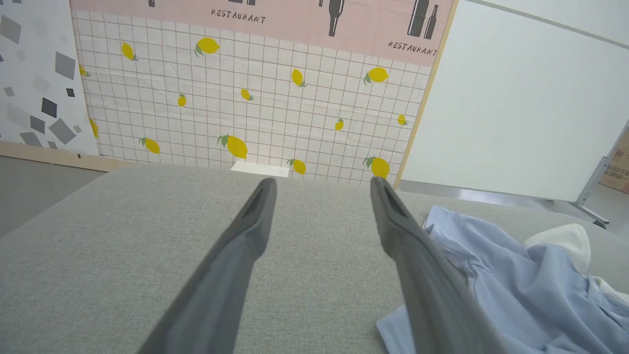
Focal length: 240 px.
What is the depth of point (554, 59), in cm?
99.7
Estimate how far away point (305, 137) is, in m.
0.964
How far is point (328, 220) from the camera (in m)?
0.362
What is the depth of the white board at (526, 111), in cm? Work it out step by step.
Actual span ≈ 79.7 cm
Opposite edges: (501, 192), (553, 26)
Apparent span = √((553 - 501)² + (192 - 26)²) = 174 px
Distance = focal length · actual span / apparent span = 240 · 79.7 / 174 = 109.9 cm
